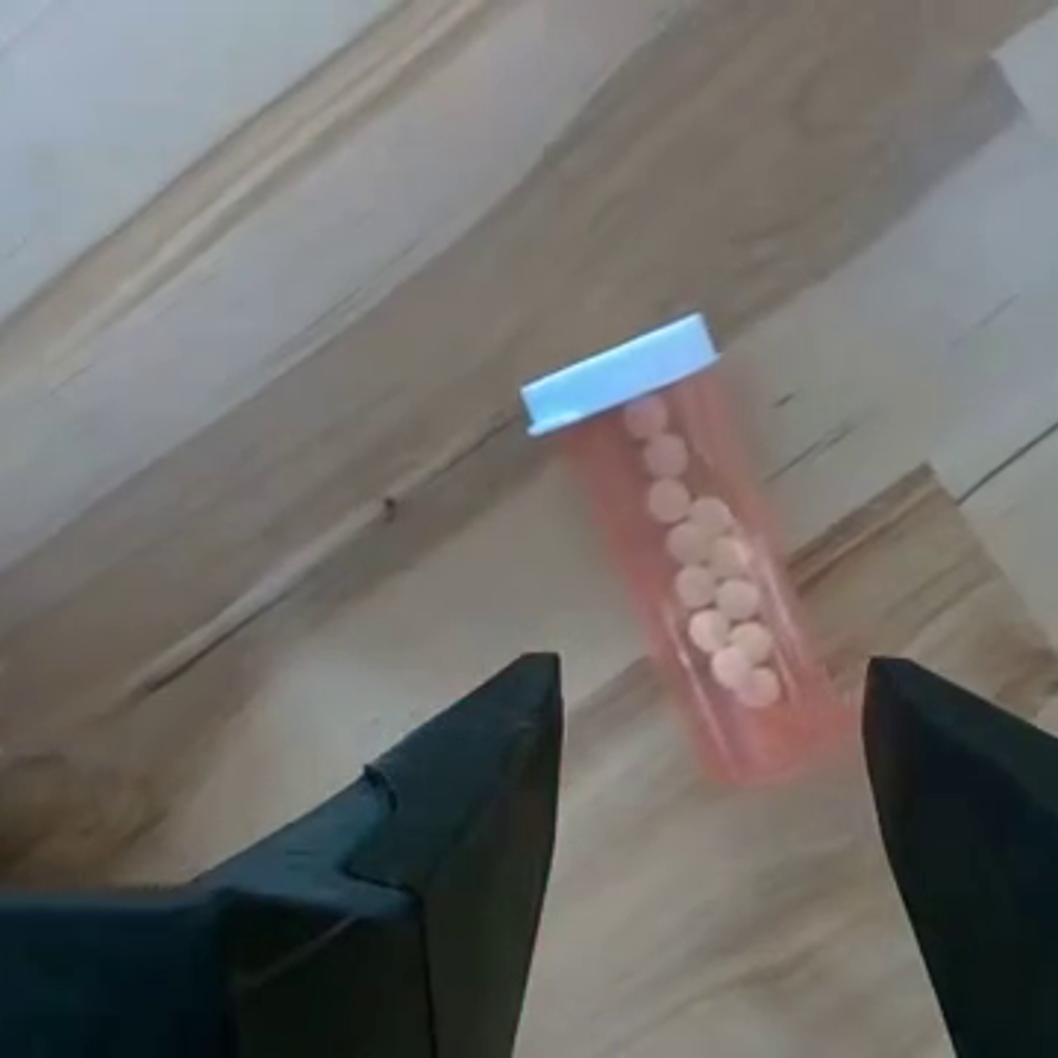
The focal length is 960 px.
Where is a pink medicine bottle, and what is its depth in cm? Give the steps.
Pixel: (633, 409)
Edges: (606, 350), (778, 778)
Apparent size = √((778 - 606)² + (778 - 350)²) = 461 px
Actual size ≈ 7.1 cm
Distance = focal length · actual size / apparent size = 960 · 7.1 / 461 = 14.8 cm
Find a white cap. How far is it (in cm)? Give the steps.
Pixel: (659, 357)
Edges: (531, 412), (710, 337)
Apparent size = √((710 - 531)² + (412 - 337)²) = 194 px
Actual size ≈ 2.8 cm
Distance = focal length · actual size / apparent size = 960 · 2.8 / 194 = 13.9 cm
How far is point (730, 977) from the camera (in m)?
0.155
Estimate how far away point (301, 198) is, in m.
0.137
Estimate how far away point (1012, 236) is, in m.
0.139
